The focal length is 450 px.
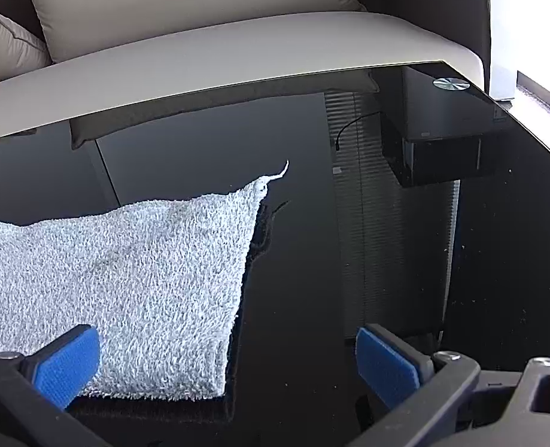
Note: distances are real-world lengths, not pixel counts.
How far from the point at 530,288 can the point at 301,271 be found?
0.387 ft

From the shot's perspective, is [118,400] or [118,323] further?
[118,323]

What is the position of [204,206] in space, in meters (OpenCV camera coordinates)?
(-0.040, -0.010, 0.255)

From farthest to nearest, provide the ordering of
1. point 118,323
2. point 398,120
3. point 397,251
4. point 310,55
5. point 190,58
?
point 190,58
point 310,55
point 398,120
point 397,251
point 118,323

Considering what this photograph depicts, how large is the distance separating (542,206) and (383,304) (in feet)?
0.43

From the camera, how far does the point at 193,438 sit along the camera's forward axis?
0.15 metres

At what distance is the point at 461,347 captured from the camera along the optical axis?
0.17 m

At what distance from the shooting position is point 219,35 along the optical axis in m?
0.91

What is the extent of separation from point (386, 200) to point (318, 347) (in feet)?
0.38

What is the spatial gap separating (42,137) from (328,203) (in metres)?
0.37

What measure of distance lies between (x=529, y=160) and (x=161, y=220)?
0.26m

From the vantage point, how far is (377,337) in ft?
0.38

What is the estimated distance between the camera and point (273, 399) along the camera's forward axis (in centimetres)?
16.7

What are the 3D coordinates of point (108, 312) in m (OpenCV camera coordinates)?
(-0.083, 0.044, 0.208)

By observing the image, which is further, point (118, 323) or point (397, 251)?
point (397, 251)

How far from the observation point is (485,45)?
0.65 metres

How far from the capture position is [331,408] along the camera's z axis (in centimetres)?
15.9

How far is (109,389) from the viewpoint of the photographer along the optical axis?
173 mm

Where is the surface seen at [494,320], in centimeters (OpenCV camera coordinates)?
(10.0, 4.3, 18.0)

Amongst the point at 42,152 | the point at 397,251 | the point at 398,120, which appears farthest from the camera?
the point at 42,152

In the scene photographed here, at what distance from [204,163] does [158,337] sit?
0.580 feet

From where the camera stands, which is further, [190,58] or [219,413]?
[190,58]

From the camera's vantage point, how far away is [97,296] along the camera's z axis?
218 millimetres
